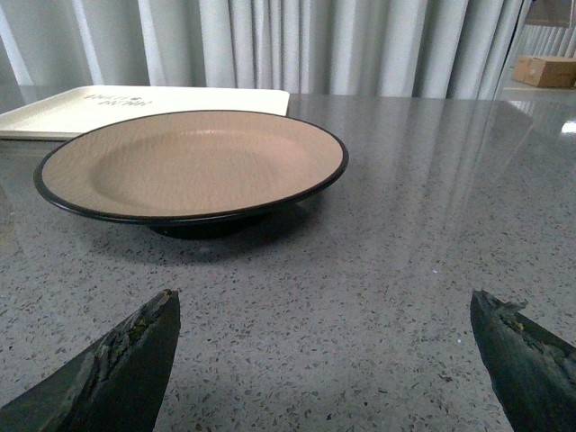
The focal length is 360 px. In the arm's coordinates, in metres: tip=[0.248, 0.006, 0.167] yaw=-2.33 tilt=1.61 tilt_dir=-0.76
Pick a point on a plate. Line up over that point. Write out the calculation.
Plate: at (194, 163)
Going straight down, the gripper lands: below the image
Gap right in the image ≈ -0.093 m
Gap up in the image ≈ 0.229 m
Image right, in the arm's axes = (cos(yaw), sin(yaw)) = (cos(-2.33), sin(-2.33)) = (-0.688, -0.725)
Image up, in the arm's axes = (-sin(yaw), cos(yaw)) = (0.725, -0.688)
Move = gap right × image right + gap up × image up = -0.093 × (-0.688, -0.725) + 0.229 × (0.725, -0.688) = (0.230, -0.090) m
New position = tip + move = (0.248, 0.006) + (0.230, -0.090) = (0.478, -0.084) m
Length of the move = √(0.230² + (-0.090)²) = 0.247 m
Lined up before moving (within 0.02 m)? 0.247 ≥ 0.02, so no
